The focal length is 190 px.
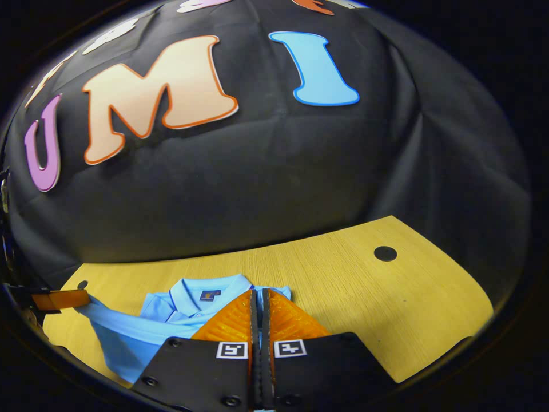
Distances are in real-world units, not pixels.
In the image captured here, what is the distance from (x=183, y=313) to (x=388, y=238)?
1.627 feet

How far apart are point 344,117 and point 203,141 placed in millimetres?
322

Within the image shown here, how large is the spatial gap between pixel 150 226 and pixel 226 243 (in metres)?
0.19

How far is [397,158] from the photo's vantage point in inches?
18.14

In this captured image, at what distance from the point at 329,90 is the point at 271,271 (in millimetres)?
477

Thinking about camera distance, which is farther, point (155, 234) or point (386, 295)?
point (155, 234)

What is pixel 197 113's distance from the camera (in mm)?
289

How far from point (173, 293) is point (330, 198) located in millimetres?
434

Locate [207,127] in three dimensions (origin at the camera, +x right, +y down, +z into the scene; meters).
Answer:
(-0.125, -0.173, 0.307)

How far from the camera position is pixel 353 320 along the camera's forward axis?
21.7 centimetres

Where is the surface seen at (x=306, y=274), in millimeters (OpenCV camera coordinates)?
(66, 155, 338)

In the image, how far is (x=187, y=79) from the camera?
0.825 feet

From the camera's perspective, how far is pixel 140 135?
0.27 metres

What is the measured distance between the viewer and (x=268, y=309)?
10.0 cm

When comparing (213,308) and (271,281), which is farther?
(271,281)

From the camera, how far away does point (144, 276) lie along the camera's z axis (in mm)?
349

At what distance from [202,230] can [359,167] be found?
16.61 inches

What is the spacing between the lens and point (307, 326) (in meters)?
0.08

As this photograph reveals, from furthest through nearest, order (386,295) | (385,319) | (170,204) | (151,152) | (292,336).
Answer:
(170,204) → (151,152) → (386,295) → (385,319) → (292,336)

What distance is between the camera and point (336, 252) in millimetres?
388

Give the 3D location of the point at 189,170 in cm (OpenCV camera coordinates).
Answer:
(-16.9, -8.2, 33.0)

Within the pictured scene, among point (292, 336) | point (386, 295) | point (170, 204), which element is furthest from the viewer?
point (170, 204)

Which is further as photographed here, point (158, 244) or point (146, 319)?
point (158, 244)
